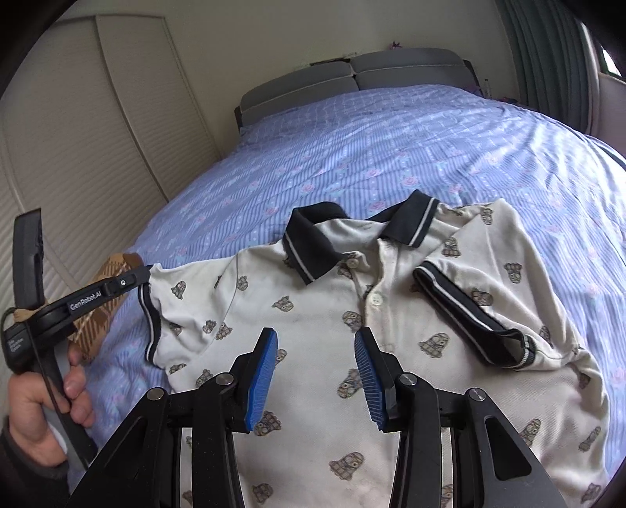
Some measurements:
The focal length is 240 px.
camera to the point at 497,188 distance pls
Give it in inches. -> ~9.1 inches
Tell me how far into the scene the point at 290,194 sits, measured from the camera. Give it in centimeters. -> ~35.8 centimeters
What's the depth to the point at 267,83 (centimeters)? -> ~142.0 centimeters
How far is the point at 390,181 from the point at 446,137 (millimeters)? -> ~252 millimeters
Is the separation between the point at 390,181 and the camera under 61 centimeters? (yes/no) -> Yes
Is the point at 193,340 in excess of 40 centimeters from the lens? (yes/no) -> No
